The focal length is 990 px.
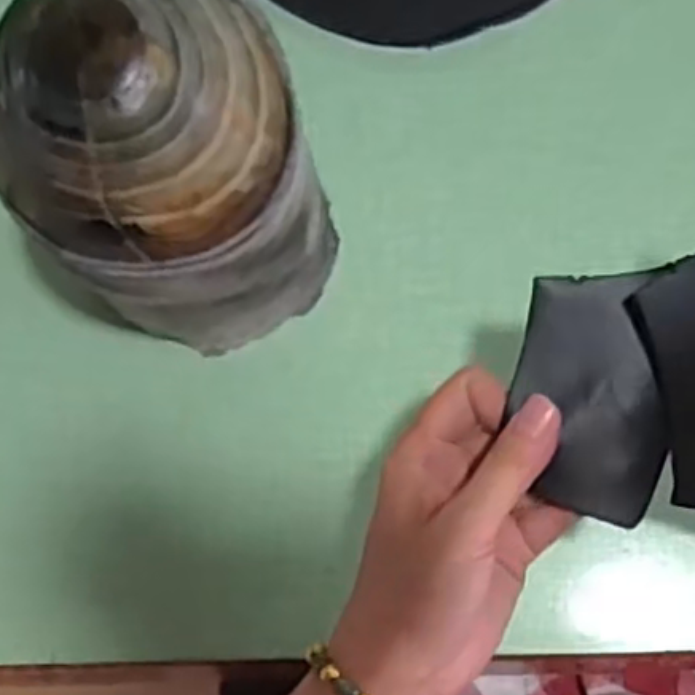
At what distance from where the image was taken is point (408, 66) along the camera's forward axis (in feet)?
1.666

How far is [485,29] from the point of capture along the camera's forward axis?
50.8 centimetres

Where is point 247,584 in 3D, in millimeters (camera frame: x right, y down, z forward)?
(-45, 108, 455)

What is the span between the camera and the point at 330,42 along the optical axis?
51.3 centimetres

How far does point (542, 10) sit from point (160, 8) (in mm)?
230

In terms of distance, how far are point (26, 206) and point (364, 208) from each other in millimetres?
169

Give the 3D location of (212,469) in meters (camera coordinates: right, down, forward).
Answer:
(-0.060, 0.058, 0.473)

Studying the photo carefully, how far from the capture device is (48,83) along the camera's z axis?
1.102 feet

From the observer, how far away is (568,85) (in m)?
0.492

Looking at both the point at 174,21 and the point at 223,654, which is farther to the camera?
the point at 223,654

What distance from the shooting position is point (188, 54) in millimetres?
341

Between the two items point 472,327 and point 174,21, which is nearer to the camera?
point 174,21

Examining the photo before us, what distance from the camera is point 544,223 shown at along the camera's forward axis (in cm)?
47.9

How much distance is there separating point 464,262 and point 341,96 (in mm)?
97

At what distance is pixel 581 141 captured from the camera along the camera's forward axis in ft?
1.585

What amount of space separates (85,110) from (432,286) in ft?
0.634

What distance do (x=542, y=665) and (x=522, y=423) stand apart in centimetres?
17.7

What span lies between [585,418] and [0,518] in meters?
0.272

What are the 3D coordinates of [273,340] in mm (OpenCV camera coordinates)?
(-32, -1, 482)

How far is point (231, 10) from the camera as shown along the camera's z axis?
1.197ft
